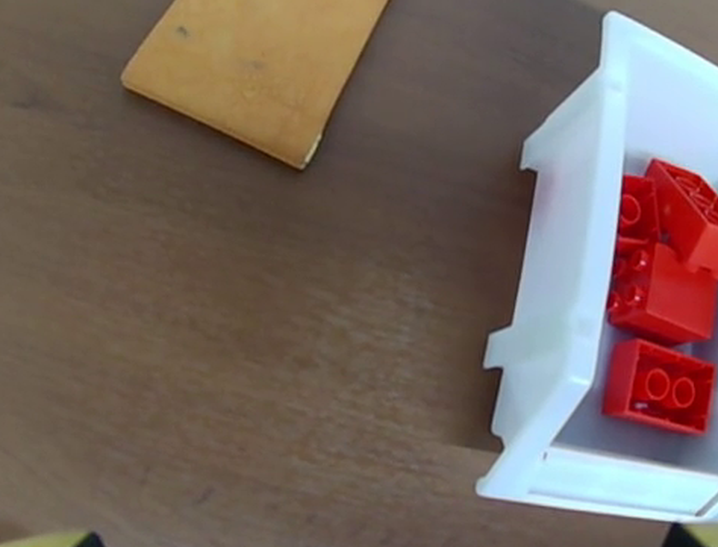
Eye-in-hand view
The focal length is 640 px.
Query: How long would a straight line from the flat orange card at pixel (284, 0) to the spot at (9, 23) be?
1. 260 mm
2. 133 mm
Result: 2.
Query: I'd like the distance from the camera to the flat orange card at pixel (284, 0).
1. 481 mm
2. 137 mm
3. 73 mm
4. 257 mm
Result: 4.
Query: Let me know the depth of the spot at (317, 49).
1. 258 mm
2. 119 mm
Result: 1.
Query: How far does the spot at (37, 268) lie from the point of view of this shot?
1. 229 mm
2. 50 mm
3. 107 mm
Result: 1.
